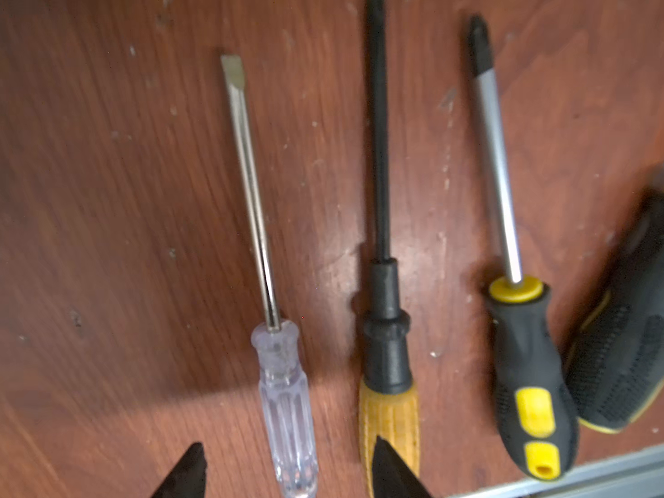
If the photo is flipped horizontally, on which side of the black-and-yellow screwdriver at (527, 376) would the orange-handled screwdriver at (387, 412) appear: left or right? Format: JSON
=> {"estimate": "right"}
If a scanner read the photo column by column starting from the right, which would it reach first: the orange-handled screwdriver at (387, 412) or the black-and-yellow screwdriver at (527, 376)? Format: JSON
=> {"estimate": "the black-and-yellow screwdriver"}
